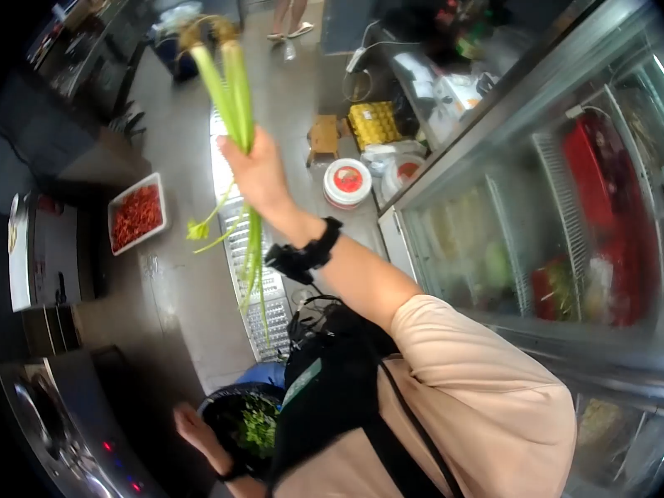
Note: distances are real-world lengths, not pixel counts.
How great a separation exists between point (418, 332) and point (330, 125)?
137.5cm

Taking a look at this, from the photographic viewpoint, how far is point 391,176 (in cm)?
122.0

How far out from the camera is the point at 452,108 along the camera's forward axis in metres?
0.527

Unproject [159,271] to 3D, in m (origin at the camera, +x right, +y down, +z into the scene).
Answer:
(-1.187, 0.152, 1.453)

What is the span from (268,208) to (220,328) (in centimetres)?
140.8

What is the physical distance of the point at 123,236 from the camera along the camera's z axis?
1.332 meters

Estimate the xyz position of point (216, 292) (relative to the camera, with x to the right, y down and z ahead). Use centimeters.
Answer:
(-70.8, 26.0, 142.4)

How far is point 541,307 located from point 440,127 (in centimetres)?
61.5

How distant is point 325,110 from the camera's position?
1329 mm

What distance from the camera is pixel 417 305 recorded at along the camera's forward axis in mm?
310

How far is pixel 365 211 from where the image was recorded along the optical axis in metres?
1.553

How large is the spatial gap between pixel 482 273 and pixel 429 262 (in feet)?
0.910

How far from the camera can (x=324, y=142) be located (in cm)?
135.7

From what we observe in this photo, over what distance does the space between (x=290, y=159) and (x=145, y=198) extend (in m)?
1.068

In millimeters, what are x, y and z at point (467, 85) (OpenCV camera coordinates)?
(347, -435, 500)

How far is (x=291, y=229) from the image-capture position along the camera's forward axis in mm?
283

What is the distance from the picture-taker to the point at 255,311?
1421 millimetres
